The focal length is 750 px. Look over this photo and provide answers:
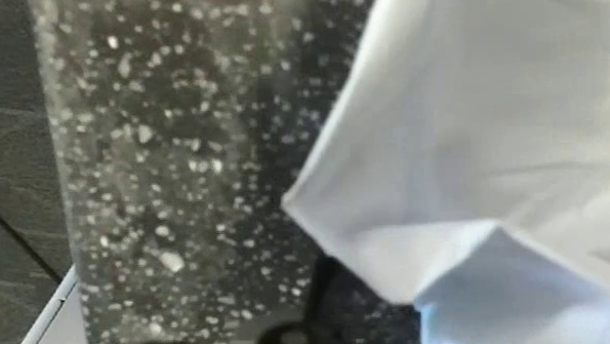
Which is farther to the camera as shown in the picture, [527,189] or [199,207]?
[199,207]

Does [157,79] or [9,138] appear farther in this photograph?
[9,138]

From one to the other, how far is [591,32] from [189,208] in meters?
0.090

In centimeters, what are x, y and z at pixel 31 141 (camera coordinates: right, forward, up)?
(-42.9, 125.1, 4.9)

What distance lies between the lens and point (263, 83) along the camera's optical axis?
14.5cm

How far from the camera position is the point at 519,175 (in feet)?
0.437

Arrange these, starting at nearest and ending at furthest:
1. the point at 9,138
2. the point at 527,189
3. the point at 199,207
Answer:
1. the point at 527,189
2. the point at 199,207
3. the point at 9,138

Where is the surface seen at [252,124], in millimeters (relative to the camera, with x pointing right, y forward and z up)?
(-10, 151, 9)

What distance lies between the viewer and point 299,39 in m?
0.139

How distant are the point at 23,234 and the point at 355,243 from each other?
132.4cm

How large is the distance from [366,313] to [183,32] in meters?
0.076

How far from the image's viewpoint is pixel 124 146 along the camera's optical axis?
15.9 centimetres

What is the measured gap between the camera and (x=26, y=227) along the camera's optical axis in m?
1.358

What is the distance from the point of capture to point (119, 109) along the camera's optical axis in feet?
0.506

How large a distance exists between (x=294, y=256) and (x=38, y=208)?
124.3cm

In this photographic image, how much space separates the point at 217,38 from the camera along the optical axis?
0.142 m

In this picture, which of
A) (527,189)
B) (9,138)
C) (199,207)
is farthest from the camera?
(9,138)

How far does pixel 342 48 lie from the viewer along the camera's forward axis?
0.138 metres

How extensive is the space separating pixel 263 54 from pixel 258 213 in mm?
37

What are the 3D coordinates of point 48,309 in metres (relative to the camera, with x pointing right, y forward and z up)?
(-0.257, 0.799, -0.139)

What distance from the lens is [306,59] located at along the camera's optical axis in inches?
5.55

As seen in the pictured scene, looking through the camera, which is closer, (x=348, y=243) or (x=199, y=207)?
(x=348, y=243)

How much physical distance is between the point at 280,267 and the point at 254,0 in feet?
0.206
